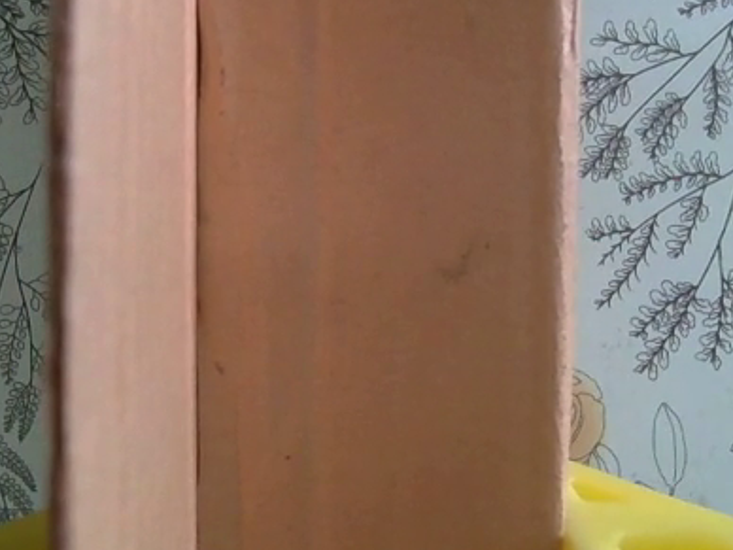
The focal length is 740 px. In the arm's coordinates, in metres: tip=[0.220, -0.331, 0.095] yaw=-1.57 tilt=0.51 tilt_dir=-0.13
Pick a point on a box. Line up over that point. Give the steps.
Box: pixel (367, 246)
Spot straight below the gripper: (368, 497)
Error right in the picture ≈ -0.002 m
Error up in the picture ≈ 0.032 m
Picture right, in the arm's axes = (cos(yaw), sin(yaw)) = (cos(-1.57), sin(-1.57)) = (0.001, -1.000)
Picture up, in the arm's axes = (-sin(yaw), cos(yaw)) = (1.000, 0.001)
Move = error right * picture right + error up * picture up = -0.002 * (0.001, -1.000) + 0.032 * (1.000, 0.001) = (0.032, 0.002) m
Target = tip + move = (0.220, -0.331) + (0.032, 0.002) = (0.252, -0.329) m
Length of the move = sqrt(0.032^2 + 0.002^2) = 0.032 m
Lined up already (within 0.02 m)? 0.032 >= 0.02, so no
